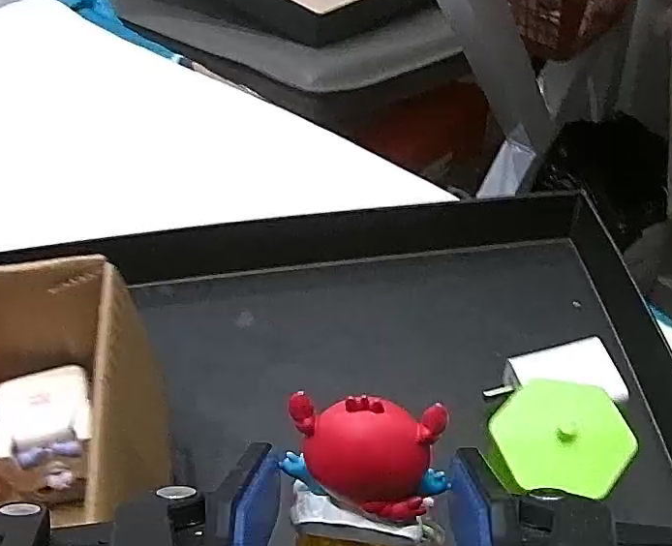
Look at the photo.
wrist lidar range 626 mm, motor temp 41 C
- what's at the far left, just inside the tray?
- A brown cardboard box.
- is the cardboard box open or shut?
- The box is open at the top, with items visible inside.
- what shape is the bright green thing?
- It's a hexagon with a small knob in the middle.
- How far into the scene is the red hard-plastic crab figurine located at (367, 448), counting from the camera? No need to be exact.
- 12 cm
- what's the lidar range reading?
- 626 mm
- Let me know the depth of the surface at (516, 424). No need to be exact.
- 26 cm
